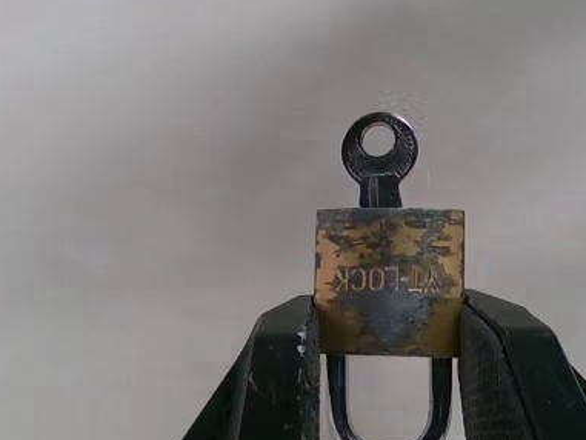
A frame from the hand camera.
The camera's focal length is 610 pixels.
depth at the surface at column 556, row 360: 70mm.
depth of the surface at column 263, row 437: 66mm.
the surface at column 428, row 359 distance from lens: 102mm.
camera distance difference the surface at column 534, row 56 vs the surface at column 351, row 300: 43mm.
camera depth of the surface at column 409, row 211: 99mm.
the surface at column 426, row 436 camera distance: 96mm.
